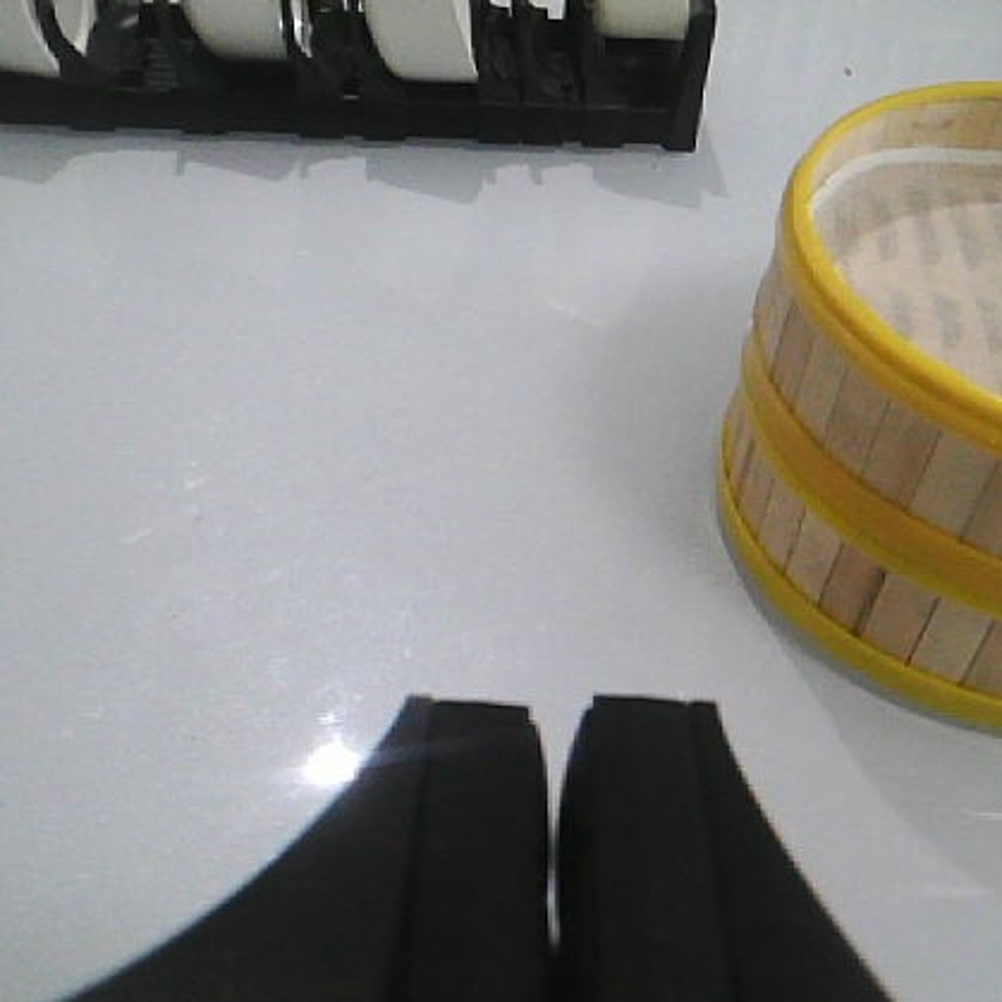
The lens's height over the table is thirty-three centimetres.
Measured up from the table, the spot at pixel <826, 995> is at twenty-six centimetres.
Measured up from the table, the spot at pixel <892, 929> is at zero centimetres.
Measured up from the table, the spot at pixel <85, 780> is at zero centimetres.
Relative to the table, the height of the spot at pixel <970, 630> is four centimetres.
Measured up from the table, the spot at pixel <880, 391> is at eleven centimetres.
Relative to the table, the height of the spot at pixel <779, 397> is eight centimetres.
